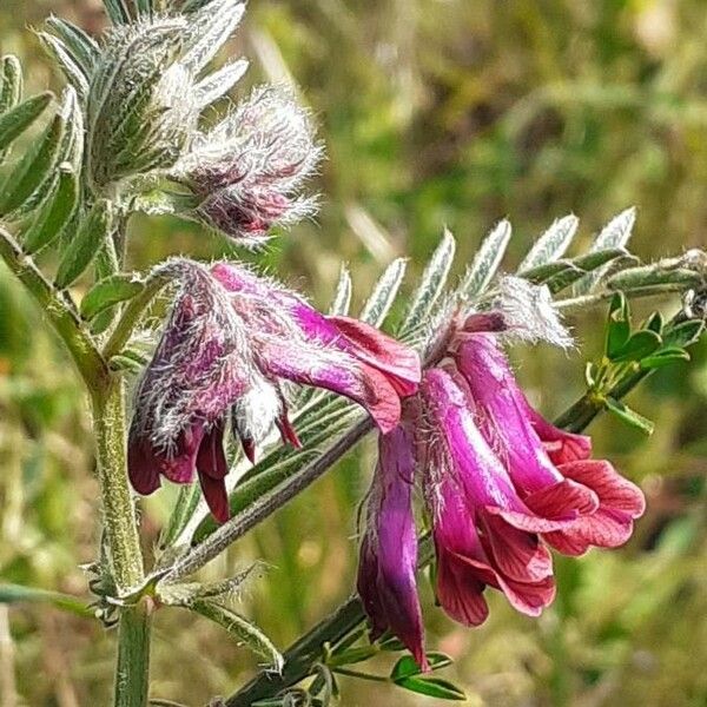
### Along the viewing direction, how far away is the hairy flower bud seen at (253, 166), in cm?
About 13.7cm from the camera.

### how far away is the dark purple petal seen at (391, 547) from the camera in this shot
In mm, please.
Depth: 137mm.

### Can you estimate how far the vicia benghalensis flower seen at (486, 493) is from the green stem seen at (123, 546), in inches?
~0.9in

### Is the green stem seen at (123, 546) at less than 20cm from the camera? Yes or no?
Yes.

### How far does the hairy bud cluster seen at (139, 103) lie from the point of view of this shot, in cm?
Estimated at 13.0cm.

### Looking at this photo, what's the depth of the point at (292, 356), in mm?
Close to 132mm.

